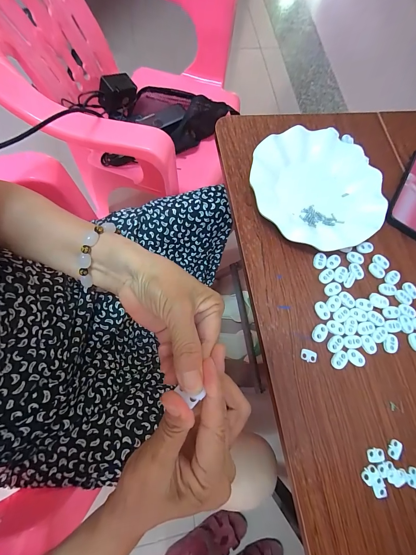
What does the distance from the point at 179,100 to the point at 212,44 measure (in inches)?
9.14

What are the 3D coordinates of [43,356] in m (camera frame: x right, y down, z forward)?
(-0.203, 0.097, 0.306)

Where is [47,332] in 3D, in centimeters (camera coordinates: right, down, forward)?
(-20.5, 7.1, 31.9)

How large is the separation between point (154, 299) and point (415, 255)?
391 mm

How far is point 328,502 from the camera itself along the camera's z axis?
0.255 metres

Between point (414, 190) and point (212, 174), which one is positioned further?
point (212, 174)

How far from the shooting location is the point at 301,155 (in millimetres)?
377

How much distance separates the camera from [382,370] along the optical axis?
0.967 ft

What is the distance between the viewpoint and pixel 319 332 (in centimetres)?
29.9

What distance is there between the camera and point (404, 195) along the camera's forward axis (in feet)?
1.212

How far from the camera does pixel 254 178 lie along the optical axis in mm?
333

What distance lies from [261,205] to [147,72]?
0.658 m

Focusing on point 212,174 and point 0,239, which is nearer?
point 0,239

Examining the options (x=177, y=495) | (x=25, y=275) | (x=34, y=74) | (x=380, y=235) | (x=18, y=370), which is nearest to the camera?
(x=177, y=495)

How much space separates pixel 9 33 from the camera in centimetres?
42.9

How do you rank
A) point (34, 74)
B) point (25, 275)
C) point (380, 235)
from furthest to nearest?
1. point (34, 74)
2. point (380, 235)
3. point (25, 275)

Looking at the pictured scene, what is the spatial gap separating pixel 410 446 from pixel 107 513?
31.5 centimetres

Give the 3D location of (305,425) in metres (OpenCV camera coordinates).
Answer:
(0.107, 0.163, 0.274)

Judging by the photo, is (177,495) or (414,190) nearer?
(177,495)

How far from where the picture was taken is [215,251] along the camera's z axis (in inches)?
20.84

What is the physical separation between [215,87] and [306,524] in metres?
0.892

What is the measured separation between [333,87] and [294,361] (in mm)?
1490

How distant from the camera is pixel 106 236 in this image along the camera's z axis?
0.753ft
